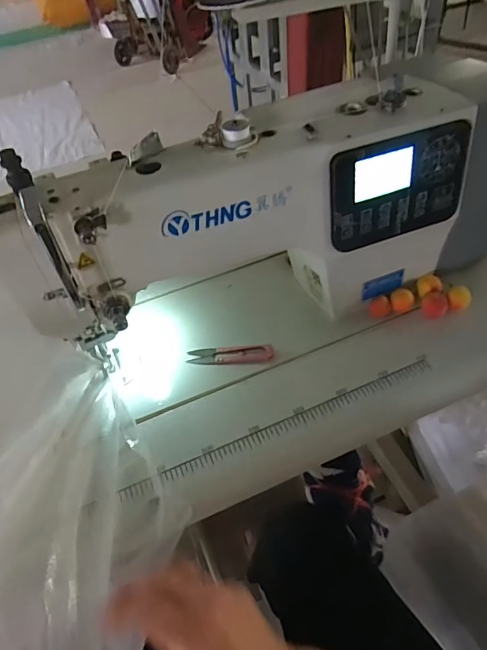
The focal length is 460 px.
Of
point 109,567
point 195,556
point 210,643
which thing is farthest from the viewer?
point 195,556

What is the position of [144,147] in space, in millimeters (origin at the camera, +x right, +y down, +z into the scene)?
(-90, -161, 419)

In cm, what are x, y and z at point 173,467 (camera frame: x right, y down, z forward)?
(-6.8, 14.0, 45.2)

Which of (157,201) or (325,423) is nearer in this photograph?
(157,201)

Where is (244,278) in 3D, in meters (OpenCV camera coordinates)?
(0.001, -0.062, 0.613)

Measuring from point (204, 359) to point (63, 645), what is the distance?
0.949 ft

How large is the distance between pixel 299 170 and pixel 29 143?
8.325 ft

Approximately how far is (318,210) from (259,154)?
0.254 feet

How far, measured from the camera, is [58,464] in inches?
17.50

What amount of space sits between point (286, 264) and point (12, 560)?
1.437ft

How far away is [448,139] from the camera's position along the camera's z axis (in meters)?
0.434

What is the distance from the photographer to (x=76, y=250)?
0.388 metres

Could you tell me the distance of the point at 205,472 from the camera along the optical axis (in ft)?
1.464

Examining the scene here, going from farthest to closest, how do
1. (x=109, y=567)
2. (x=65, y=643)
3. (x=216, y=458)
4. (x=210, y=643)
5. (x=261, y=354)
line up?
1. (x=261, y=354)
2. (x=216, y=458)
3. (x=109, y=567)
4. (x=65, y=643)
5. (x=210, y=643)

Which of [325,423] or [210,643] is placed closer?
[210,643]

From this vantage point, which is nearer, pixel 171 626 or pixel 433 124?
pixel 171 626

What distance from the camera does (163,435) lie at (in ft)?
1.542

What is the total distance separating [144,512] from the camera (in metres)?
0.427

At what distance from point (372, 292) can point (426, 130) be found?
0.185 meters

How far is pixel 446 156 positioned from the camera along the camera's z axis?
44.2 centimetres

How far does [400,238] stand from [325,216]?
11.1 centimetres

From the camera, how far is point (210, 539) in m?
0.975

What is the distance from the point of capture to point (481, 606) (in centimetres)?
62.3
